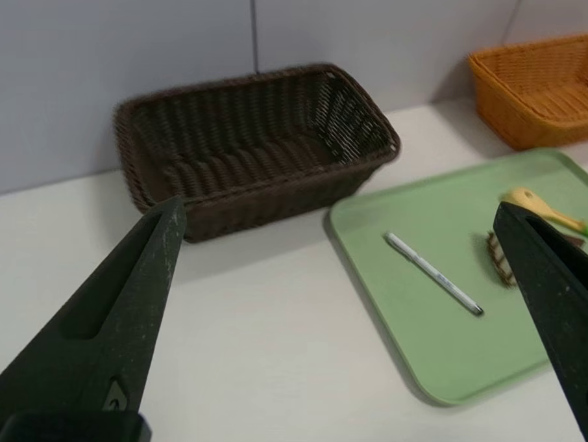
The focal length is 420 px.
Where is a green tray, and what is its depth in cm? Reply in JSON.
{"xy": [466, 353], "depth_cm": 41.7}
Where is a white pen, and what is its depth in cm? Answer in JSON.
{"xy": [394, 242], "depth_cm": 49.6}
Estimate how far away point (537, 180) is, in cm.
58.3
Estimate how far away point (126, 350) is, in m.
0.08
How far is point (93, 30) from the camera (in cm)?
44.1
